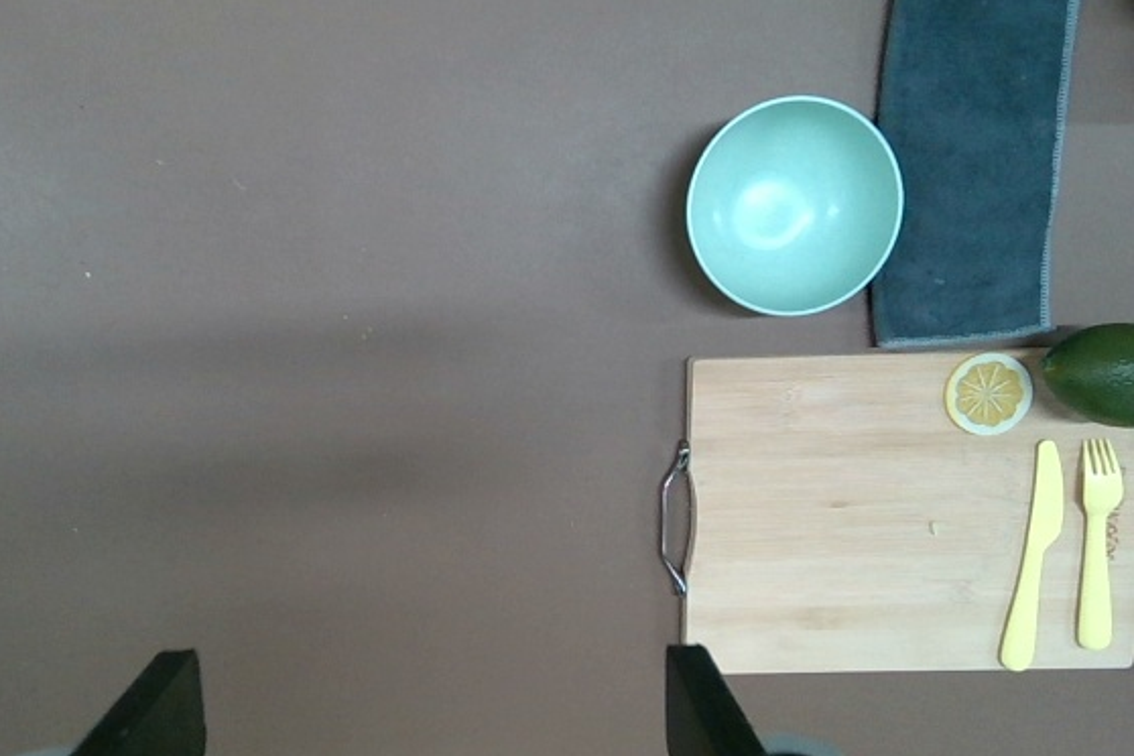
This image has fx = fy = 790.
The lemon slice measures 5.9 centimeters across.
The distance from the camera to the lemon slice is 53.7 centimeters.
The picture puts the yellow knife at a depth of 55.1 centimeters.
